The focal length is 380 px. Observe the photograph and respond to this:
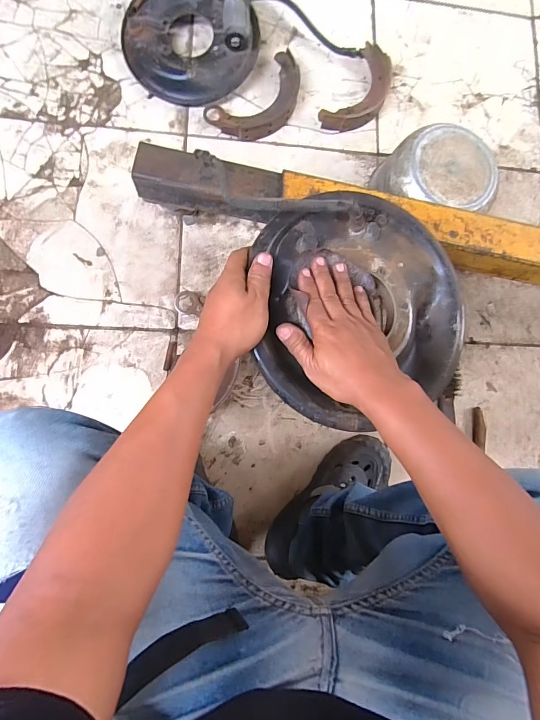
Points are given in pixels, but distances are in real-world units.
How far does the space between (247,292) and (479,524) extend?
0.273 m

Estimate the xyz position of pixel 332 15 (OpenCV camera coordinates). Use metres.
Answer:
(0.135, -0.743, 0.821)

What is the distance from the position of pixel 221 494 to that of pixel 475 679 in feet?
1.184

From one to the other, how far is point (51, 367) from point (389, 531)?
0.606 metres

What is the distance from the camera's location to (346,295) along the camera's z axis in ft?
1.366

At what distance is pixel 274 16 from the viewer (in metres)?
0.805

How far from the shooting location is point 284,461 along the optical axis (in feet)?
2.304

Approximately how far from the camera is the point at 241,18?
714 millimetres

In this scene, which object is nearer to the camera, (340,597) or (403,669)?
(403,669)

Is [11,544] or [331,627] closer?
[11,544]

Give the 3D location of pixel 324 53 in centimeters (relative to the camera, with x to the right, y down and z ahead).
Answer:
(11.7, -65.8, 81.8)

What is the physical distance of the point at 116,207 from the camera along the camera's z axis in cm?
72.3

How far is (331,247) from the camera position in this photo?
0.433 meters

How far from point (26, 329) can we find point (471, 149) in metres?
0.864

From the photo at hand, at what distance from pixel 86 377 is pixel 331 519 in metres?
0.480

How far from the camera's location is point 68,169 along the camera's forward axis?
2.378 feet

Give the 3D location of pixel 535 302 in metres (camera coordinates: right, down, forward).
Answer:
(0.566, -0.122, 0.811)

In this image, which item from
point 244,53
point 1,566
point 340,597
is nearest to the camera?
point 1,566

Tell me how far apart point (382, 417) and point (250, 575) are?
0.200 m

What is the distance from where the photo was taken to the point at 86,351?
0.687m

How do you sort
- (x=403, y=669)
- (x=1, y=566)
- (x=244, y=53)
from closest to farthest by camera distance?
(x=1, y=566)
(x=403, y=669)
(x=244, y=53)

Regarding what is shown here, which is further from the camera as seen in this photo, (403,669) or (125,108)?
(125,108)

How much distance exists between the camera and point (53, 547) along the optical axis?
23.1cm
